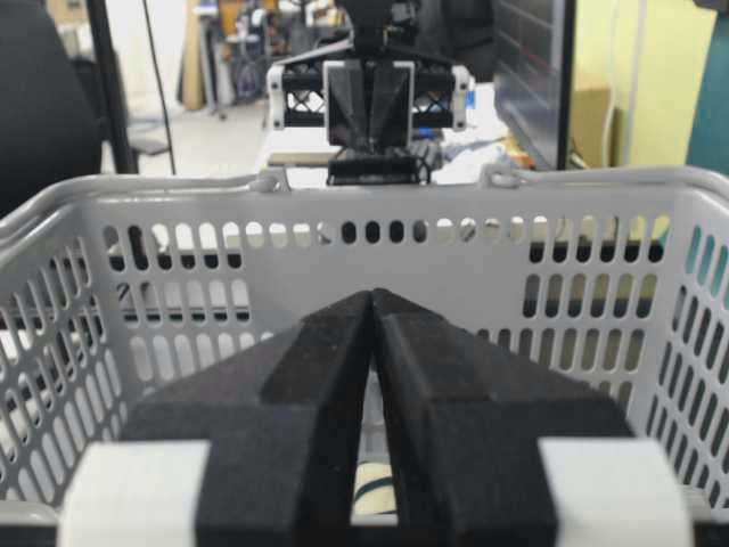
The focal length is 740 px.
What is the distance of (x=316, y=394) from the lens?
90 millimetres

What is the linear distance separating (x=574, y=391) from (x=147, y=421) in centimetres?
5.0

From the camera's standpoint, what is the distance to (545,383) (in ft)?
0.302

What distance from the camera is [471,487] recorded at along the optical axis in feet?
0.255

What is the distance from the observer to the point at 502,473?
78mm

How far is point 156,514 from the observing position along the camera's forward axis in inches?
2.66

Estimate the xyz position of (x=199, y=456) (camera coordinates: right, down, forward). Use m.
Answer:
(-0.017, 0.018, 0.079)

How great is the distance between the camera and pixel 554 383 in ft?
0.301

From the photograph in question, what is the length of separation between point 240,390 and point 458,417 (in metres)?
0.027

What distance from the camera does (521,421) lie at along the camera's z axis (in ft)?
0.270

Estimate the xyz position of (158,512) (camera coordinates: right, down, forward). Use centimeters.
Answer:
(-1.8, 2.1, 6.8)

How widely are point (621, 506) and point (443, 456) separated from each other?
0.019m

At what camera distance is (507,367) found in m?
0.099

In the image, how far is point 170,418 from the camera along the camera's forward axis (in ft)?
0.272

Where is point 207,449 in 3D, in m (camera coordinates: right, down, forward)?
(-0.016, 0.018, 0.080)

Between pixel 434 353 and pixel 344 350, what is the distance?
0.013m

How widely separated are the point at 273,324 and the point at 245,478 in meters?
0.338

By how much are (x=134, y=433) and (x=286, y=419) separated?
0.017 meters
